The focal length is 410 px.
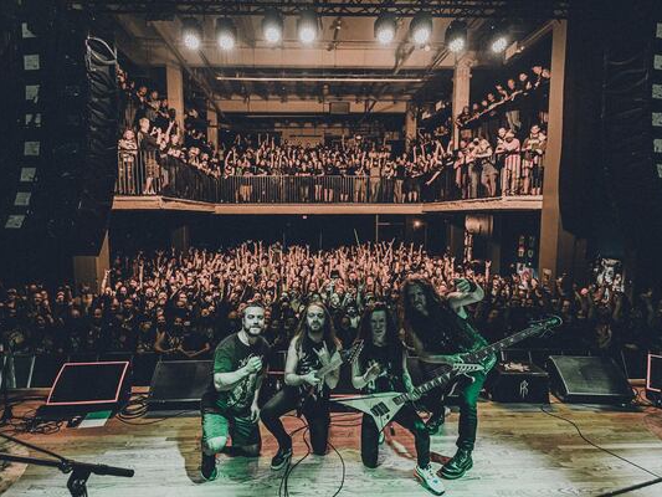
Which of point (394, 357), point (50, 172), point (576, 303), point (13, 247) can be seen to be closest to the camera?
point (394, 357)

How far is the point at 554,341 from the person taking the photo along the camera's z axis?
552 cm

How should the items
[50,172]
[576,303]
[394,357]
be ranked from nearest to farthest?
[394,357] → [50,172] → [576,303]

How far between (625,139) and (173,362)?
588 cm

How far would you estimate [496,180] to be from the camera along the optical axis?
9.31 meters

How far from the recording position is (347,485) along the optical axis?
3440 mm

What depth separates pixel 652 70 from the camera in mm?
4715

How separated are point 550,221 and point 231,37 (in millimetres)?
6943

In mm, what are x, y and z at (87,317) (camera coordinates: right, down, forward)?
(-3200, 906, 5435)

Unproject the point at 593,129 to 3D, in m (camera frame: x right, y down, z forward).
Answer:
(4.19, -1.90, 6.64)

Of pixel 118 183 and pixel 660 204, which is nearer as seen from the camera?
pixel 660 204

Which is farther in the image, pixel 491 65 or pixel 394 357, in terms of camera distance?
pixel 491 65

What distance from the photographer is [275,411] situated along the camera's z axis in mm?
3609

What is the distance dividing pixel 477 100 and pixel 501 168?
607cm

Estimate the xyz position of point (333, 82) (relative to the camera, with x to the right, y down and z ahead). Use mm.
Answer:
(90, -5940, 14844)

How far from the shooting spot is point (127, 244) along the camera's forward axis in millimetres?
12099

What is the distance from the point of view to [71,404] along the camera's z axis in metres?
4.35

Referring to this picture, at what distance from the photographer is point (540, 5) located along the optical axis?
246 inches

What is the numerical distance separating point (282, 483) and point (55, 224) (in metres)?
3.46

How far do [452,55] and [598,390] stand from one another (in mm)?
10835

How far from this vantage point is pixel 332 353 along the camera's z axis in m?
3.65

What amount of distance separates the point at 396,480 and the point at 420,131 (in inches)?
610
